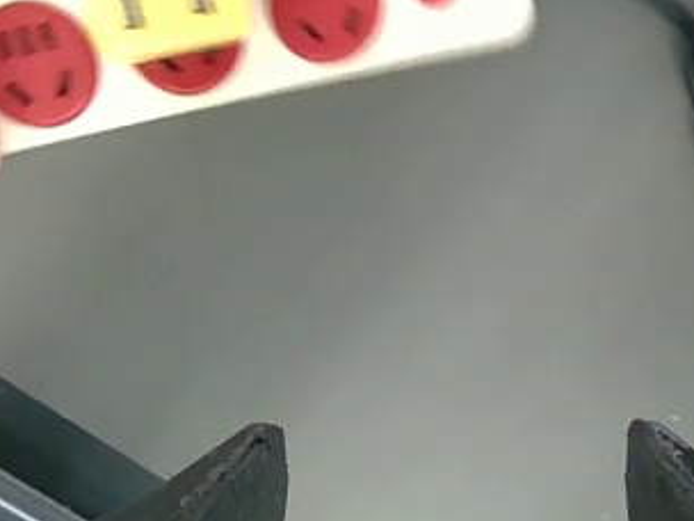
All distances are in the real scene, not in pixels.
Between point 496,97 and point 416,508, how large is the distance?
168 mm

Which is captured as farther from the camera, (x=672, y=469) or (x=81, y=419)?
(x=81, y=419)

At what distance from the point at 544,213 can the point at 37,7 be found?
18.7cm

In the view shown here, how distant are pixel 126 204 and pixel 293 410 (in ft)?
0.32

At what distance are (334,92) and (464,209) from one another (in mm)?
64

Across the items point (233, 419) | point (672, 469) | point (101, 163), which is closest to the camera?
point (672, 469)

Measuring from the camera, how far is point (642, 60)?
333 millimetres

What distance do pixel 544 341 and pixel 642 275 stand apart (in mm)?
48

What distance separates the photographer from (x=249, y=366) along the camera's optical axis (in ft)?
1.13

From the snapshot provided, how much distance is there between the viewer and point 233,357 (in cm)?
34.2

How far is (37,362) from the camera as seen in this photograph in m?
0.34

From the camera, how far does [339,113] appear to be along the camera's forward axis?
32.8cm

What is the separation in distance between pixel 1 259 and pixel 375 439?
15.2 cm

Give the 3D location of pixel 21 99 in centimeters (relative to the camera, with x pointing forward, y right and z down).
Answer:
(26.6, -9.1, -4.5)

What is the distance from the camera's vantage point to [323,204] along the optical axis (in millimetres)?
334

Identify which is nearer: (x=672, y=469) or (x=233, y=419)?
(x=672, y=469)

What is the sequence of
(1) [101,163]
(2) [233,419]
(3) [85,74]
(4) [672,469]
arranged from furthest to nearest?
(2) [233,419]
(1) [101,163]
(3) [85,74]
(4) [672,469]

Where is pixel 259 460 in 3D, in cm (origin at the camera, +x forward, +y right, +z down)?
(13.0, -1.3, 2.9)

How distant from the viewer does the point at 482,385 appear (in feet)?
1.16

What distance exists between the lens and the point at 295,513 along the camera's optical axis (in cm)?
35.7

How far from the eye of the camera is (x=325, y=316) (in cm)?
34.2

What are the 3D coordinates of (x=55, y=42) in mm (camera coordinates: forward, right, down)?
(260, -79, -59)

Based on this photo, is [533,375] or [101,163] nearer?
[101,163]
